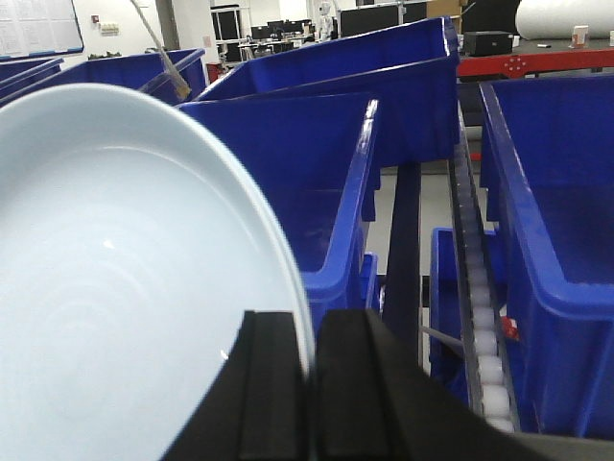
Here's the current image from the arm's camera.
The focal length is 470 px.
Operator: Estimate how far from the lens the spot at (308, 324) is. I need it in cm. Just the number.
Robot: 10.7
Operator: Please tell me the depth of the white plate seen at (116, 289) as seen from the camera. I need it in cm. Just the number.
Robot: 15.6
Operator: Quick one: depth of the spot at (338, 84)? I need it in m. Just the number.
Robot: 0.753
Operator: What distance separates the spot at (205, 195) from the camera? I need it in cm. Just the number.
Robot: 14.8
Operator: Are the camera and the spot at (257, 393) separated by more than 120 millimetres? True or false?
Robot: false
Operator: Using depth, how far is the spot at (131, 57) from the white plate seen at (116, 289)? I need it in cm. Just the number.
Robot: 127.8
